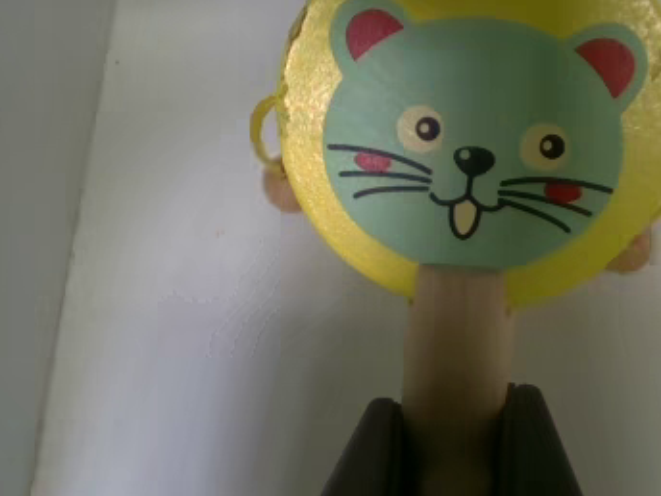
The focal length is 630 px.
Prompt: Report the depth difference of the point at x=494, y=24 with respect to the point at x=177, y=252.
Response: around -5.2 centimetres

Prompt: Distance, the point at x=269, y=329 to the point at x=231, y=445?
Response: around 2.3 centimetres

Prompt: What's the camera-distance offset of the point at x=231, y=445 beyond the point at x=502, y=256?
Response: around 3.7 centimetres

